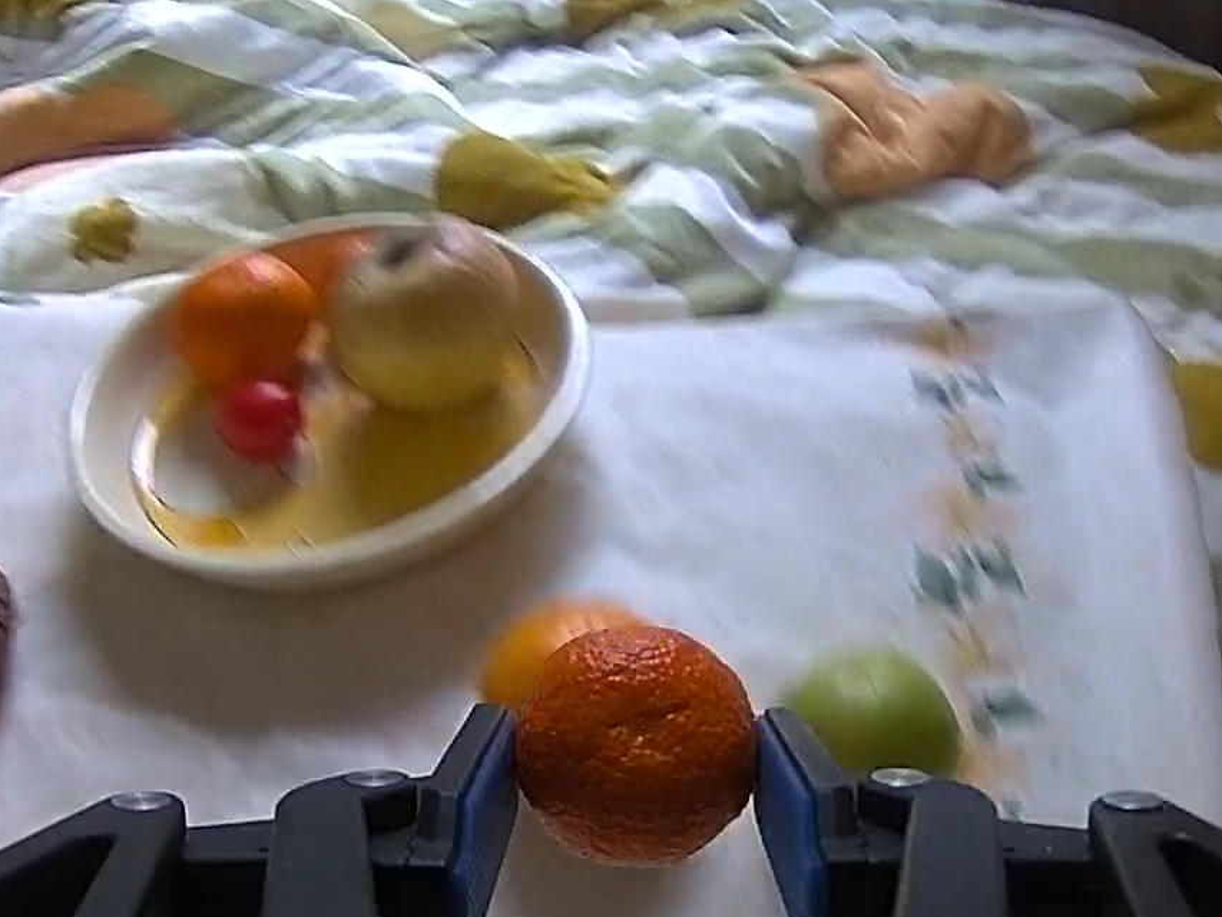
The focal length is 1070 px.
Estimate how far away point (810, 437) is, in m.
0.387
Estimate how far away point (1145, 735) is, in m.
0.283
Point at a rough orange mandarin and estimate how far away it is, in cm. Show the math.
Position in the image: (632, 725)
Edge pixels: (516, 745), (755, 745)
Span in the image = 755 − 516 = 239 px
Actual span ≈ 2.9 cm
Depth = focal length × actual span ÷ span in the image = 1070 × 2.9 ÷ 239 = 13.0 cm
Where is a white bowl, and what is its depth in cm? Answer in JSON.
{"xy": [123, 383], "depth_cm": 38.9}
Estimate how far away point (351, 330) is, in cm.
35.9
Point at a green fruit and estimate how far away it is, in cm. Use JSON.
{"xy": [871, 707], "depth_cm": 25.7}
